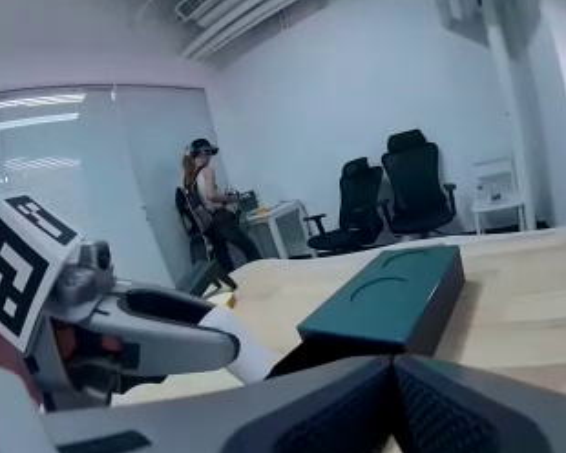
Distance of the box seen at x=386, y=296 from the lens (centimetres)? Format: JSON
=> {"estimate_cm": 32.5}
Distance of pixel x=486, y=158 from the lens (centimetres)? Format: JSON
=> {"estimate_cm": 185.2}
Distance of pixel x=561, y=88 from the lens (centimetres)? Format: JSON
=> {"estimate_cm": 77.4}
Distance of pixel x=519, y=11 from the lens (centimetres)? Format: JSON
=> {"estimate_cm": 107.9}
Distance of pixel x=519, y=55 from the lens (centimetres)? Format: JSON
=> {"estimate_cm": 138.2}
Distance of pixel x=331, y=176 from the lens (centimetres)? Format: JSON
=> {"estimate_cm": 281.6}
